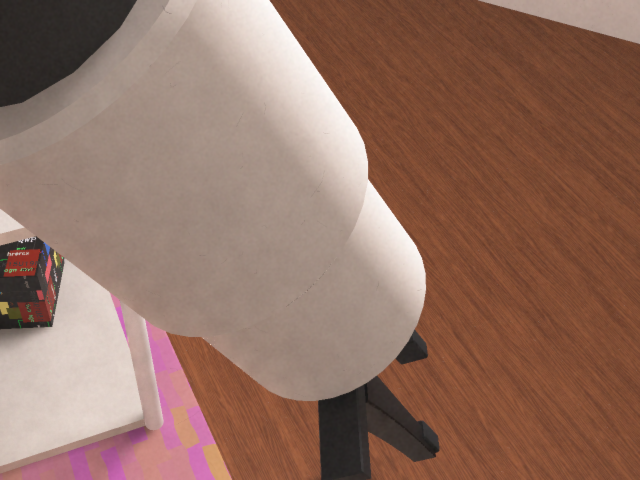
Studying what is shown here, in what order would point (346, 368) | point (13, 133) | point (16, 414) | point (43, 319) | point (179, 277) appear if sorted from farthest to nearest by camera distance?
point (43, 319) > point (16, 414) > point (346, 368) > point (179, 277) > point (13, 133)

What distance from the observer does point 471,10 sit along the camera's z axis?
10.372 feet

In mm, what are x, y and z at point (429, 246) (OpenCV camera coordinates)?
(281, 17, 2278)

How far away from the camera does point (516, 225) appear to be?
234.1 centimetres

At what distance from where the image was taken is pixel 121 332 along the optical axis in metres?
0.83

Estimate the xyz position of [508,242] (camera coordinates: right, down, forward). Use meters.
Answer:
(0.487, 0.006, 2.293)

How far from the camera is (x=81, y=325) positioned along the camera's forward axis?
835 millimetres

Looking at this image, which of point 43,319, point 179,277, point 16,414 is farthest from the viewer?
point 43,319

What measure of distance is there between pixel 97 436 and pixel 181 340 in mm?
1297

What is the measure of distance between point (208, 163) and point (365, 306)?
7.5 centimetres

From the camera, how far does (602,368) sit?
1999mm

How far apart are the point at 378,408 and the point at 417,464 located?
160.8cm

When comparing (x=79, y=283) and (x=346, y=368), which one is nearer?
(x=346, y=368)

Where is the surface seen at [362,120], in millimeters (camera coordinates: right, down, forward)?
(128, -360, 2670)

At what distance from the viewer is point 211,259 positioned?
0.622 feet

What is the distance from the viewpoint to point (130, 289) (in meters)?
0.20

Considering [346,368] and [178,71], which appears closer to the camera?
[178,71]

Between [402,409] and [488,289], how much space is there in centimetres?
192.2

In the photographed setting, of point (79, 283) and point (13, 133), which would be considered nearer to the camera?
point (13, 133)

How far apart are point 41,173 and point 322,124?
0.06 m

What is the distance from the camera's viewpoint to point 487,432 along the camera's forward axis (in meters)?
1.87

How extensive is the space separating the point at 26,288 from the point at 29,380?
3.22 inches

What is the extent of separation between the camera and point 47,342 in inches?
32.25
